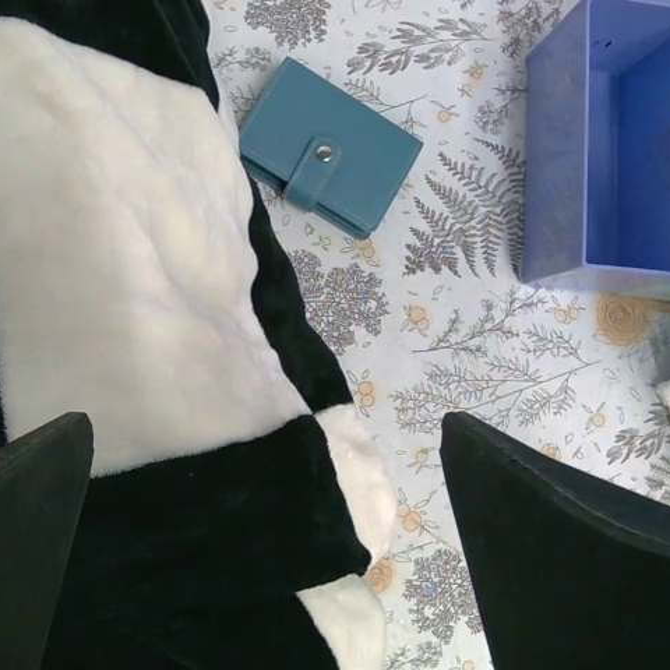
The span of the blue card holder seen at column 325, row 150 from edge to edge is 10.3 centimeters.
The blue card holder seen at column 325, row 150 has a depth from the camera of 37.0 centimeters.
